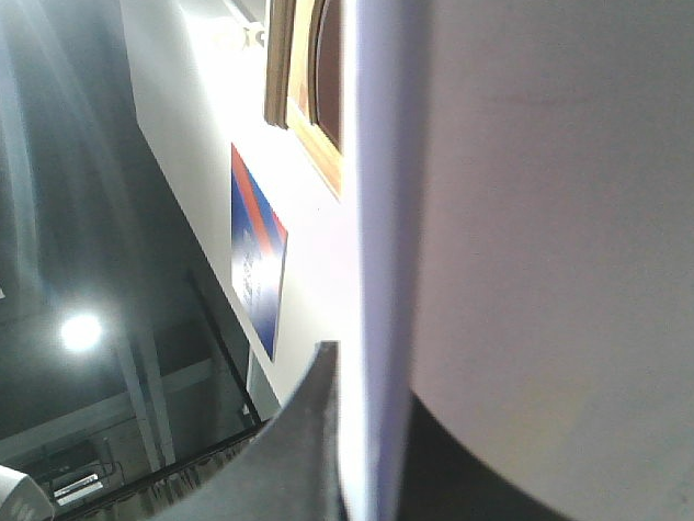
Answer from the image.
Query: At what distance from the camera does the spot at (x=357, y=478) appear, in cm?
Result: 7.9cm.
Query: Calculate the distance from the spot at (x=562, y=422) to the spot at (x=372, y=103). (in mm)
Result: 409mm.
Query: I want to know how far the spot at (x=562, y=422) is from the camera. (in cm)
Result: 41.6cm.
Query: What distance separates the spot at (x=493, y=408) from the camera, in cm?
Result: 43.2cm.
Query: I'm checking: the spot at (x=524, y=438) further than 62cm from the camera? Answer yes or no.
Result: No.
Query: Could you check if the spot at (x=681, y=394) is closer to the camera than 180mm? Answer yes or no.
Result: No.
